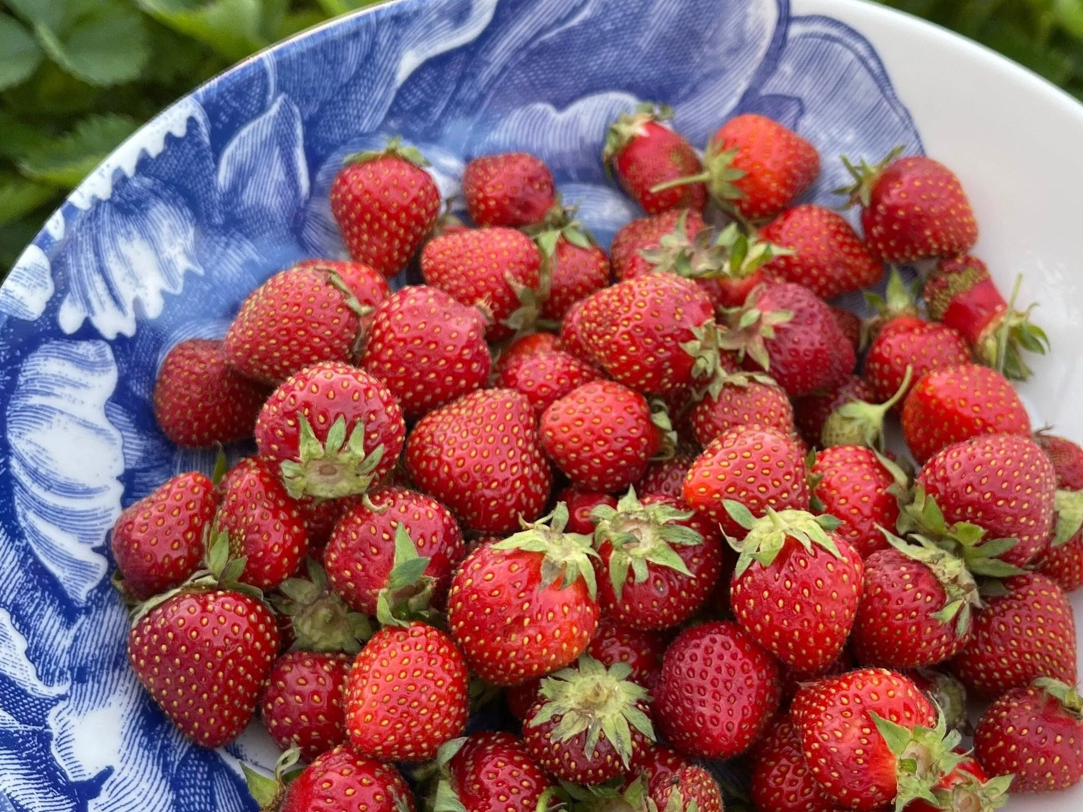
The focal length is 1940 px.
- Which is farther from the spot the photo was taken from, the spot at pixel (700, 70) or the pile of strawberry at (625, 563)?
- The spot at pixel (700, 70)
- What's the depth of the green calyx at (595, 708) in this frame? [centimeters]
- About 36.2 cm
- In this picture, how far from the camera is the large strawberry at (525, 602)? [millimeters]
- About 358 mm
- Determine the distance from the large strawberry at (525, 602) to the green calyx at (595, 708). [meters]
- About 0.024 m
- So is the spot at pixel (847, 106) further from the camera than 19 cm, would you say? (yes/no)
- Yes
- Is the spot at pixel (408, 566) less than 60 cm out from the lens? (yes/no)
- Yes
